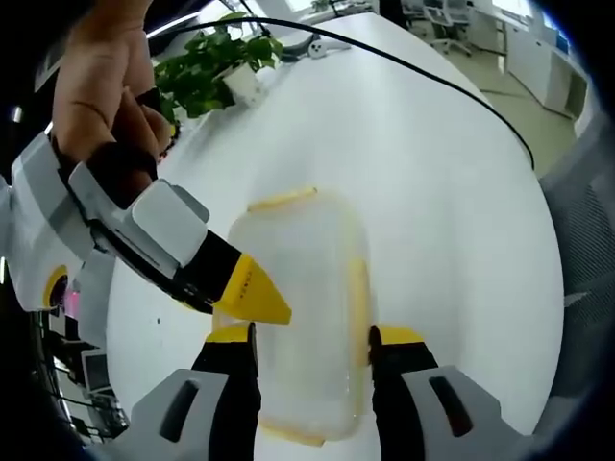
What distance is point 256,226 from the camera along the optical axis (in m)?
0.256

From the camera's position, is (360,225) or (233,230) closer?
(360,225)

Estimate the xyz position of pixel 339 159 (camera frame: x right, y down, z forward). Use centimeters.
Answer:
(3.4, -9.0, 24.7)

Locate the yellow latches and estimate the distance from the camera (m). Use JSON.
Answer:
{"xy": [281, 201], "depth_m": 0.255}

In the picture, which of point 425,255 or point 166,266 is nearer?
point 166,266

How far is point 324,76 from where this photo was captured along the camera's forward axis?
37.5 cm

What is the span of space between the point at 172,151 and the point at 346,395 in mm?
900

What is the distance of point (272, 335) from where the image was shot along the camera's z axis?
0.621 feet

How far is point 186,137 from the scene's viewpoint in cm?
60.5

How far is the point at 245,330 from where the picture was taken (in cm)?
8.8

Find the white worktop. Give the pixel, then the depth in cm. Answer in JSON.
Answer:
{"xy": [432, 193], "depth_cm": 18.2}

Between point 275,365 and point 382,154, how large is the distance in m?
0.267

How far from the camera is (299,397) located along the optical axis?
0.151 meters

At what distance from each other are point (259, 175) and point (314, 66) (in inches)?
15.73

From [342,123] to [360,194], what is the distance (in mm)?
137

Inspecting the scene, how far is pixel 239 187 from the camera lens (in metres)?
0.307

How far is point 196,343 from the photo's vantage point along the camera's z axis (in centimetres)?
22.2

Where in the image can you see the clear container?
(307, 307)

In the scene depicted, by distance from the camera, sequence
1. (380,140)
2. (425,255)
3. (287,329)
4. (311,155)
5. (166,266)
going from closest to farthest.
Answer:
(166,266)
(425,255)
(287,329)
(380,140)
(311,155)

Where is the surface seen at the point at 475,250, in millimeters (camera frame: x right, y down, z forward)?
(149, 18, 143)
